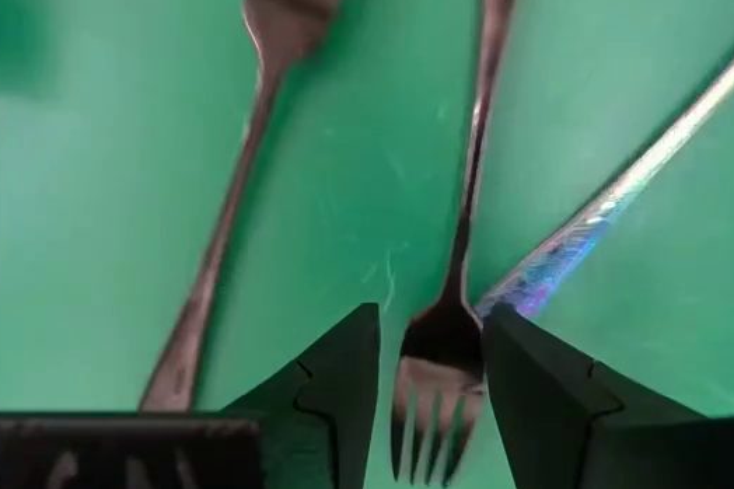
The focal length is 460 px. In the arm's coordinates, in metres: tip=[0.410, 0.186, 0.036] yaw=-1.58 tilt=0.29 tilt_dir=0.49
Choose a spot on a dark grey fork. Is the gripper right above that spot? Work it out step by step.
Dark grey fork: at (446, 349)
Spot straight below the gripper: (437, 294)
Error right in the picture ≈ 0.002 m
Error up in the picture ≈ -0.017 m
Picture right, in the arm's axes = (cos(yaw), sin(yaw)) = (cos(-1.58), sin(-1.58)) = (-0.009, -1.000)
Picture up, in the arm's axes = (-sin(yaw), cos(yaw)) = (1.000, -0.009)
Move = error right × picture right + error up × picture up = 0.002 × (-0.009, -1.000) + (-0.017) × (1.000, -0.009) = (-0.017, -0.002) m
Target = tip + move = (0.410, 0.186) + (-0.017, -0.002) = (0.393, 0.184) m
Distance to move = √((-0.017)² + (-0.002)²) = 0.017 m
Lined up (within 0.02 m)? 0.017 < 0.02, so yes
